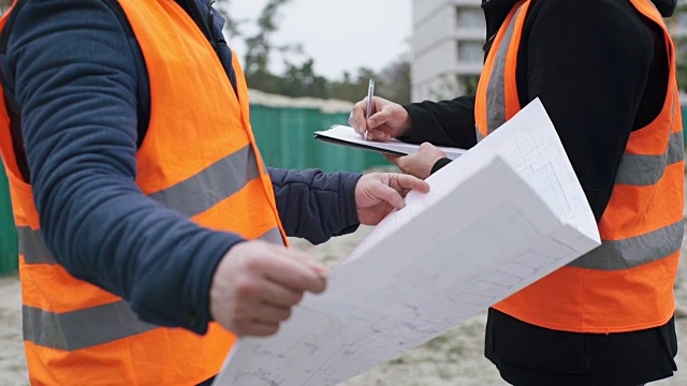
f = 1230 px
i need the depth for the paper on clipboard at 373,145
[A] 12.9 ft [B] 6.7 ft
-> [B]
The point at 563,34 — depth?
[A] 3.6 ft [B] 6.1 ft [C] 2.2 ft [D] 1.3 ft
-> [B]
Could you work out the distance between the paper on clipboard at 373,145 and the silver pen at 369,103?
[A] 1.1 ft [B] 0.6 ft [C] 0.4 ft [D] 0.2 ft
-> [C]
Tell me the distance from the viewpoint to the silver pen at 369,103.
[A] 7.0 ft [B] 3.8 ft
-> [A]
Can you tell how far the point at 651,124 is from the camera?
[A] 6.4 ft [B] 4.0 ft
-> [A]
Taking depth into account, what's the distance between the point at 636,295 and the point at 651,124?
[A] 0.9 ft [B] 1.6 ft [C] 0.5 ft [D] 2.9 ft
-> [A]
